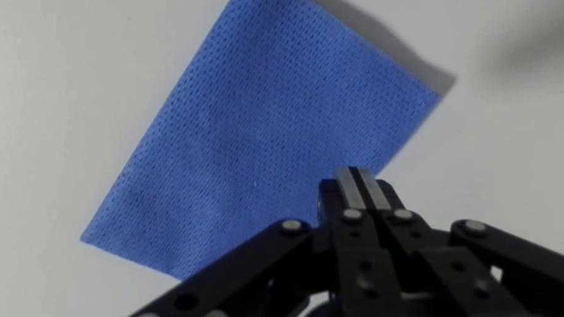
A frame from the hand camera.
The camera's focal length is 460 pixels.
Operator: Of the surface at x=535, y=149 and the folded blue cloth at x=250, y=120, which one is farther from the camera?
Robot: the surface at x=535, y=149
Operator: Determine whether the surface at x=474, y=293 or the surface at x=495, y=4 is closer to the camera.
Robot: the surface at x=474, y=293
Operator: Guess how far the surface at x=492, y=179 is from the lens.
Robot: roughly 30.8 cm
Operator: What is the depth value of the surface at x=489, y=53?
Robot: roughly 26.9 cm
